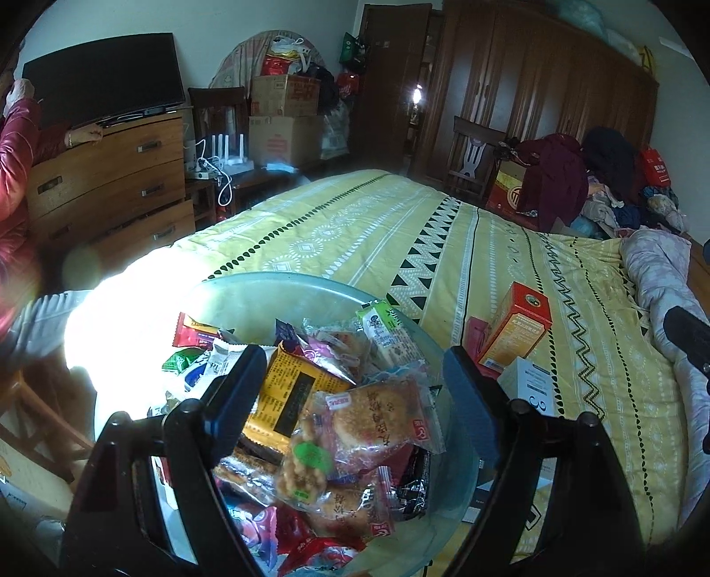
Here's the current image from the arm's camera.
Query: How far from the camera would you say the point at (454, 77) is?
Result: 150.5 cm.
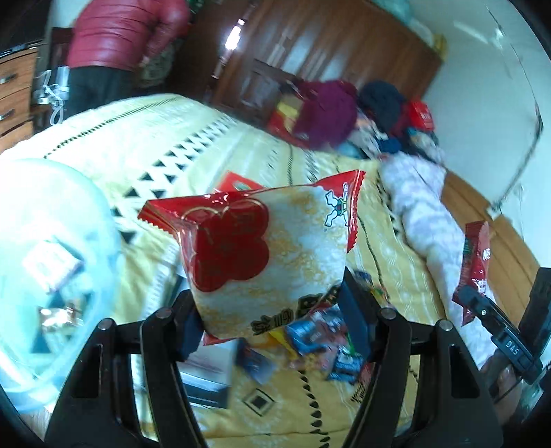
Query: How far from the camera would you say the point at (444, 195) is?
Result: 109.0 cm.
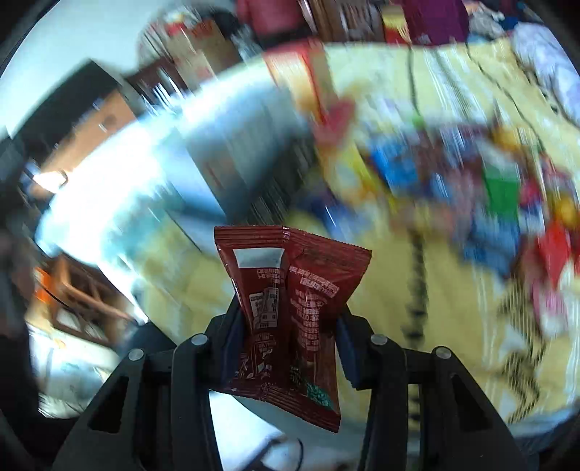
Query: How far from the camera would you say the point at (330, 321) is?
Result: 9.3 cm.
